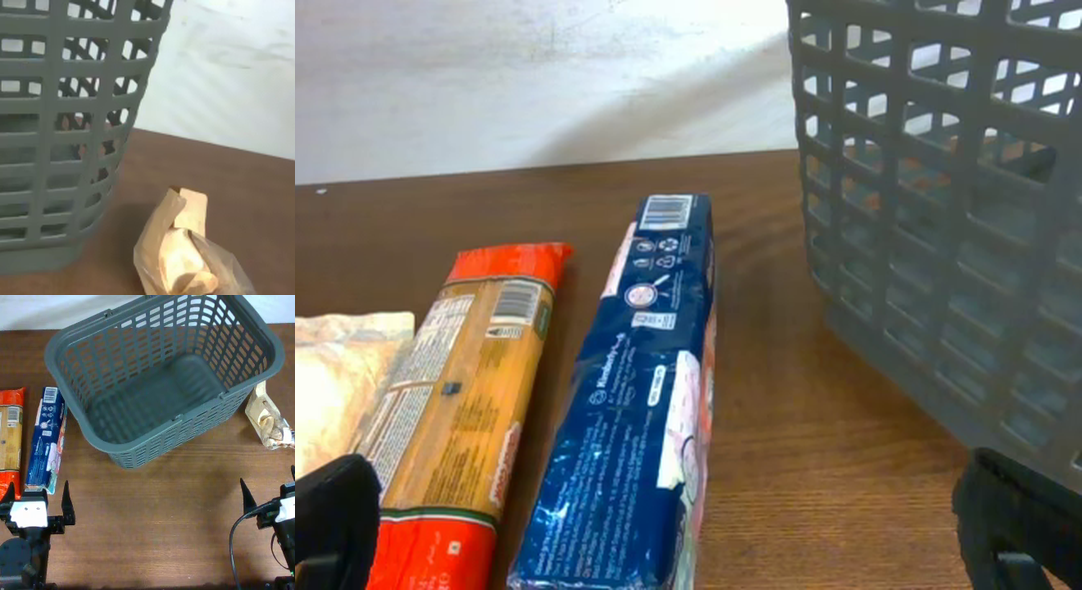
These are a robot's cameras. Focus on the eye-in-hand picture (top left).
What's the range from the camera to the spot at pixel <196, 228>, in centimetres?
Depth: 40.8 centimetres.
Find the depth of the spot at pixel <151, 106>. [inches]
Estimated at 24.5 inches.
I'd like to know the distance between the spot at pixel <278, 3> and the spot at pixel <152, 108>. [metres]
Just about 0.201 metres.
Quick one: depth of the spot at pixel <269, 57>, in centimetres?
Close to 58.5 centimetres.
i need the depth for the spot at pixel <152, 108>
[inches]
24.6 inches.
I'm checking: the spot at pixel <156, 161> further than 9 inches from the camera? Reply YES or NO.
YES.
